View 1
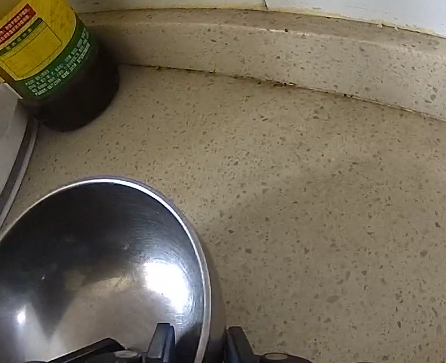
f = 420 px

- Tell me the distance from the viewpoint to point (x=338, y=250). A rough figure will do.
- Looks like 7 inches.
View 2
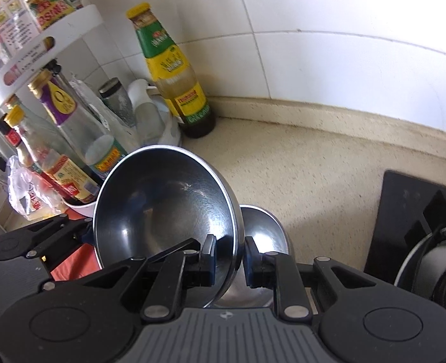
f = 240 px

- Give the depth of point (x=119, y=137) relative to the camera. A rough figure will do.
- Maybe 14 inches.
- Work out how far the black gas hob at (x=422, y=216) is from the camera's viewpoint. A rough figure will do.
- Maybe 9 inches.
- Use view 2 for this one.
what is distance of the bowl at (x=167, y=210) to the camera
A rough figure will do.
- Roughly 6 inches.
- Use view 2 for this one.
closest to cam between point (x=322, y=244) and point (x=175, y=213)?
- That would be point (x=175, y=213).
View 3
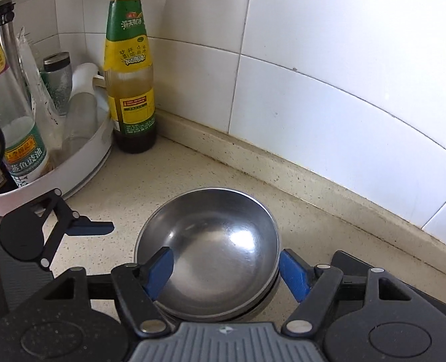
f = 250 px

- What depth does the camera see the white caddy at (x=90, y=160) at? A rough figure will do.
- About 12 inches from the camera.
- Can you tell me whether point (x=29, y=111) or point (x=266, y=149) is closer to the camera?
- Point (x=29, y=111) is the nearer one.
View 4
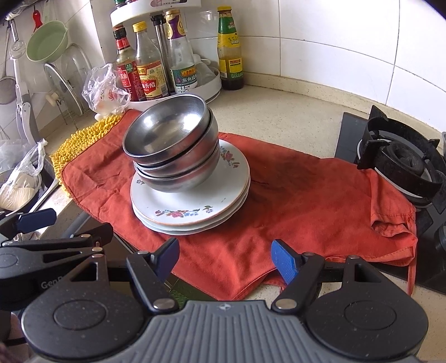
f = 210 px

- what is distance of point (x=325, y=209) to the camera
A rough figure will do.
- 10 inches from the camera.
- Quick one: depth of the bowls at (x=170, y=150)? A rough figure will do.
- 8 inches, roughly.
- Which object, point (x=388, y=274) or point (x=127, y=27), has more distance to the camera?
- Point (x=127, y=27) is farther.
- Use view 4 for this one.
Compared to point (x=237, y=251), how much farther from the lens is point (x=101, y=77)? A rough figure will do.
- Point (x=101, y=77) is farther by 6 inches.
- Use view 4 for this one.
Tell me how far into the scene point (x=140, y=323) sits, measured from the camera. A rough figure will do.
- 2 inches or so.
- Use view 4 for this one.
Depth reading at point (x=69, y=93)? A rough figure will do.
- It's about 19 inches away.
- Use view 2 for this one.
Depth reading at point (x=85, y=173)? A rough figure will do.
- That's 14 inches.
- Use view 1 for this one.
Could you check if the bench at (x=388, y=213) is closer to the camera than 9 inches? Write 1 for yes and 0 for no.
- 1
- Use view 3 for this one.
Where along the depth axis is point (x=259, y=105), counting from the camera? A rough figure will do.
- It's about 12 inches away.
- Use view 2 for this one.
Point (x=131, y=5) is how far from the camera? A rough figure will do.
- Roughly 13 inches.
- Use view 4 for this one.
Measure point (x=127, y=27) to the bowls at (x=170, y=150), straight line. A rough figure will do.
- I get 18 inches.
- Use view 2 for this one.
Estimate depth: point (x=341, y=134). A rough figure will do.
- The depth is 14 inches.
